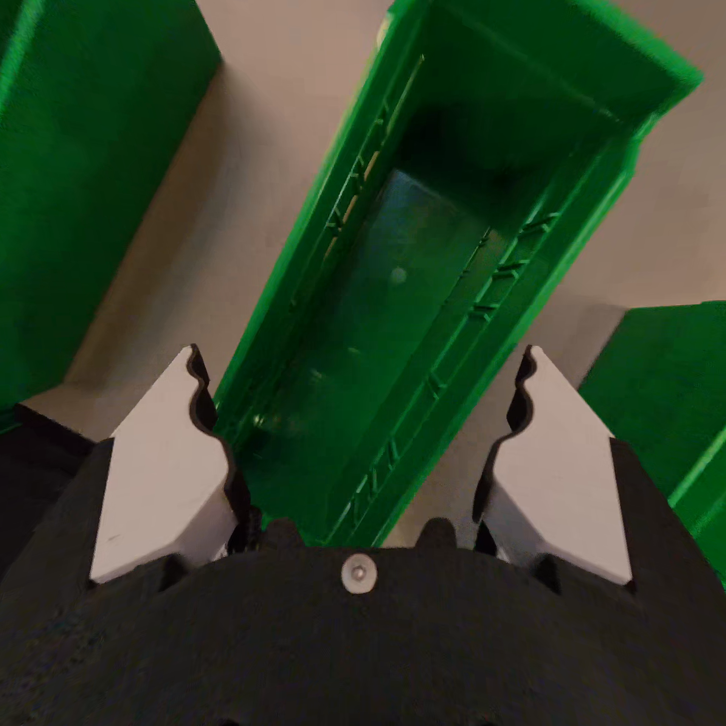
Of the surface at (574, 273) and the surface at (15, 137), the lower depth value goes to the surface at (15, 137).
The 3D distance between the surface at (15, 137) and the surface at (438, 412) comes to twenty-one centimetres.
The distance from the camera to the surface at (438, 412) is fifteen centimetres.
